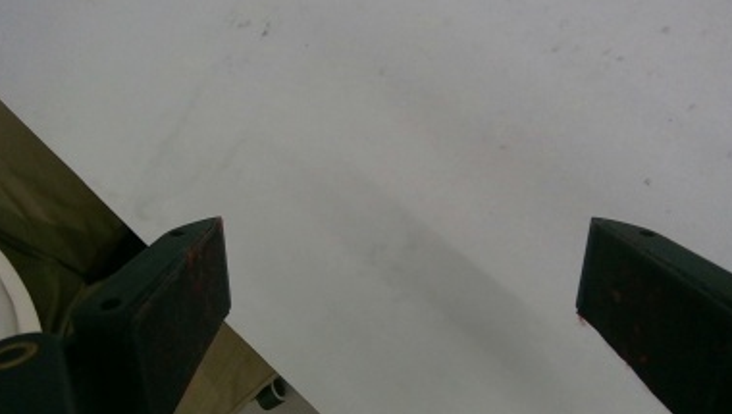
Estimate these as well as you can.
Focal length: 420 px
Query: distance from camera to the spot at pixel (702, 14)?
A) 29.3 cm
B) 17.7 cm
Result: B) 17.7 cm
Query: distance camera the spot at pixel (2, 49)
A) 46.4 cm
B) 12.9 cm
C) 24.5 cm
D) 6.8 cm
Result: C) 24.5 cm
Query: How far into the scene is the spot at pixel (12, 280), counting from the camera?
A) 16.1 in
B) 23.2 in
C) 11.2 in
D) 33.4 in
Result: C) 11.2 in
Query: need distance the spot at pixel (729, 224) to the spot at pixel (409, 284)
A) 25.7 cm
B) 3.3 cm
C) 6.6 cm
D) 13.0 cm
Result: D) 13.0 cm
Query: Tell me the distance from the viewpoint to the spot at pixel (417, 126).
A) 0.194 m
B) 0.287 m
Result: A) 0.194 m
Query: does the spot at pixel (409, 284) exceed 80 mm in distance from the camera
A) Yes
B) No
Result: A) Yes
